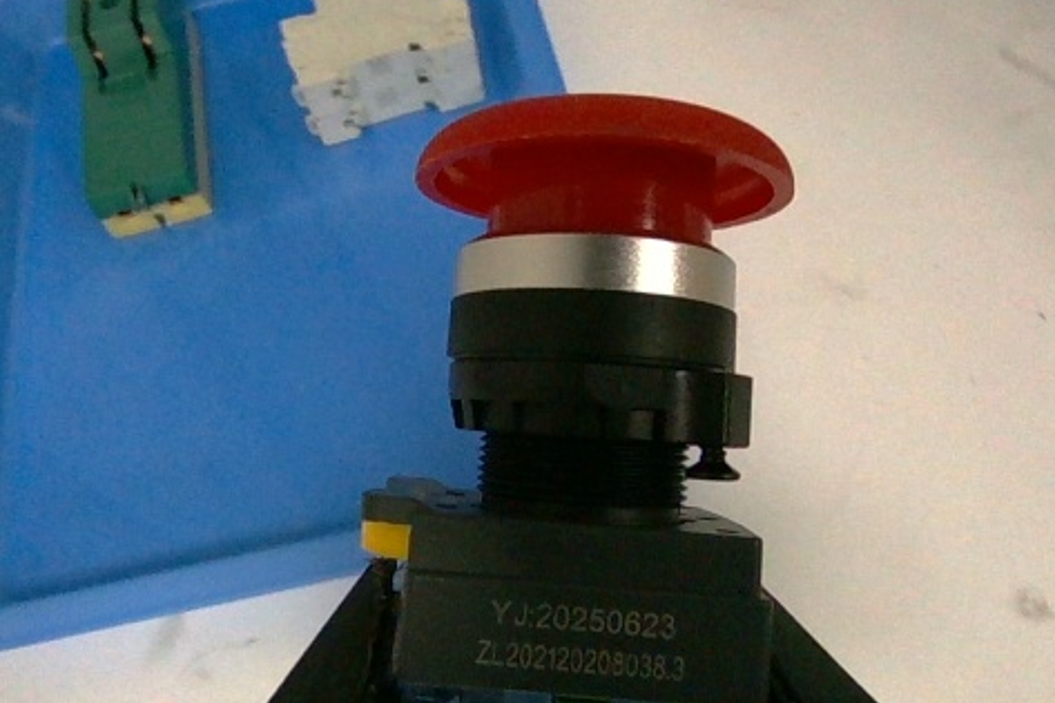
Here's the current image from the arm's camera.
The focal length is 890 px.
farther one between the tray and the button:
tray
the button measured width (cm):
1.2
